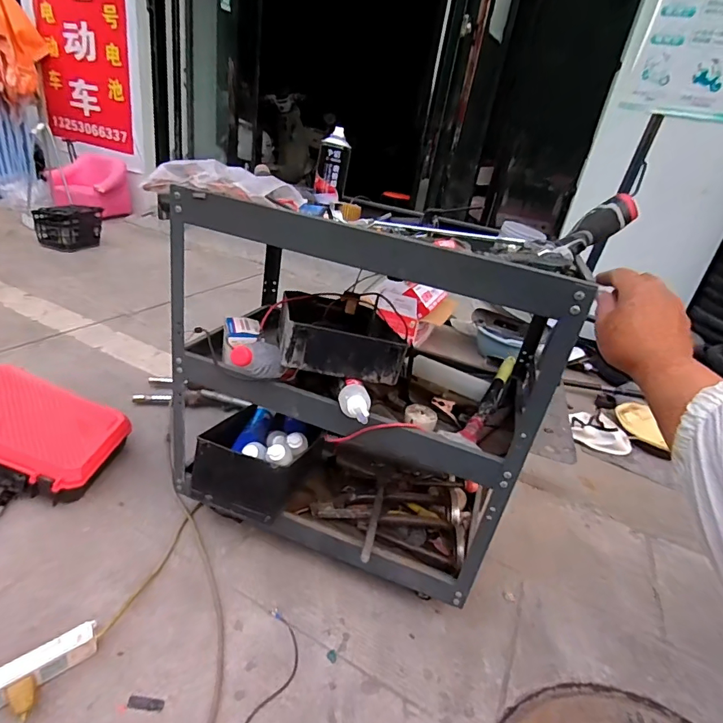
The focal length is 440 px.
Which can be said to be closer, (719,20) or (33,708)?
(33,708)

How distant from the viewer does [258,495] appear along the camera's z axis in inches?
32.84

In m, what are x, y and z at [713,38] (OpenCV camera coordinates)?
(1.366, -1.252, 1.698)

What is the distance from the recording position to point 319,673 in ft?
2.484

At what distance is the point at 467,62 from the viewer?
1.899 meters

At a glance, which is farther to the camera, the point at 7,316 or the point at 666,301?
the point at 7,316

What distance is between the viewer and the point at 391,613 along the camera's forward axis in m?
0.877

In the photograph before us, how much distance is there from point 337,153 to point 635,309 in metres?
0.672

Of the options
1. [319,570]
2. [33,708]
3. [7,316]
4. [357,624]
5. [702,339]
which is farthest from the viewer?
[702,339]

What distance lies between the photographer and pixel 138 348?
1.645 metres

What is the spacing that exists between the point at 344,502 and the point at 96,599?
50.4cm

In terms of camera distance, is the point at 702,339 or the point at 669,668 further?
the point at 702,339

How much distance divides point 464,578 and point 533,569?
0.282 meters

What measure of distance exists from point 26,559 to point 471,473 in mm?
884

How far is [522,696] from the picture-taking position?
77.2 centimetres

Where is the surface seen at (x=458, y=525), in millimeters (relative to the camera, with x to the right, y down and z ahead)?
(196, 332, 886)

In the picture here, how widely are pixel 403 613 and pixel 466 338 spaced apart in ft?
4.796

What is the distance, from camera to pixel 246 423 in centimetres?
104.0

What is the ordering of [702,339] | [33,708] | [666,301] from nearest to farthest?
[666,301] < [33,708] < [702,339]

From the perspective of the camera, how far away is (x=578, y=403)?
64.79 inches

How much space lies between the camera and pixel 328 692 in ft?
2.408

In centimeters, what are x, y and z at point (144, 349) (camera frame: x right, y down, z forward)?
(-81.4, -4.5, 164.0)

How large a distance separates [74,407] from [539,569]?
1.152 m
